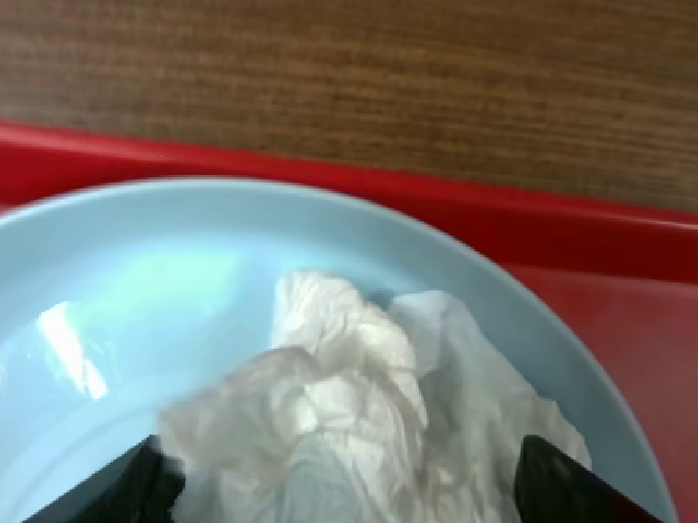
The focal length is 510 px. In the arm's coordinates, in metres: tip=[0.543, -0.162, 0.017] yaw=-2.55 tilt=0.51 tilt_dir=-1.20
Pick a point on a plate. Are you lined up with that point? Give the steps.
Plate: at (83, 307)
Spot straight below the gripper: (345, 463)
Offset right in the image ≈ -0.052 m
Offset up in the image ≈ 0.028 m
Image right, in the arm's axes = (cos(yaw), sin(yaw)) = (cos(-2.55), sin(-2.55)) = (-0.830, -0.558)
Image up, in the arm's axes = (-sin(yaw), cos(yaw)) = (0.558, -0.830)
Move = offset right * image right + offset up * image up = -0.052 * (-0.830, -0.558) + 0.028 * (0.558, -0.830) = (0.059, 0.006) m
Goal = tip + move = (0.543, -0.162) + (0.059, 0.006) = (0.602, -0.156) m
Distance to move = sqrt(0.059^2 + 0.006^2) = 0.059 m
Lined up (within 0.02 m)? 0.059 >= 0.02, so no
